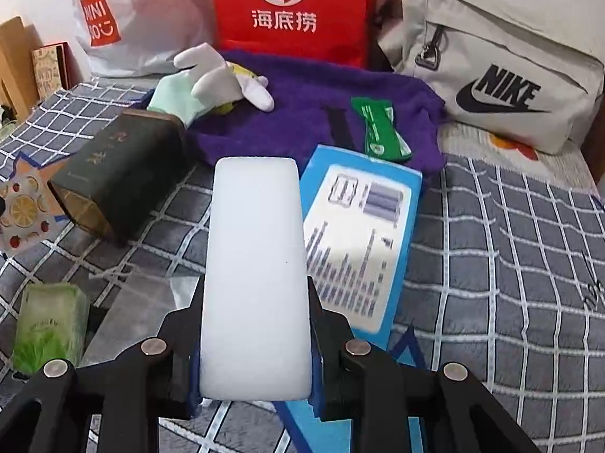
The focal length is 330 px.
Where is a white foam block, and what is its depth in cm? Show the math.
Position in the image: (255, 254)
Endpoints: (205, 278), (308, 280)
Apparent size = √((308 − 205)² + (280 − 278)²) = 103 px
Actual size ≈ 3.0 cm
Depth = focal length × actual size / apparent size = 330 × 3.0 / 103 = 9.6 cm
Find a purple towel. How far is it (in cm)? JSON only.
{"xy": [302, 107], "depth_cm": 39.4}
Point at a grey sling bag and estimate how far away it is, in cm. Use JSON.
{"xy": [497, 75], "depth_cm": 30.2}
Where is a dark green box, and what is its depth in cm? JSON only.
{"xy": [122, 175], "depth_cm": 24.9}
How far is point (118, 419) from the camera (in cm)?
5.1
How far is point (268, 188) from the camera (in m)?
0.107
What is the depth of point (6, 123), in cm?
93.9
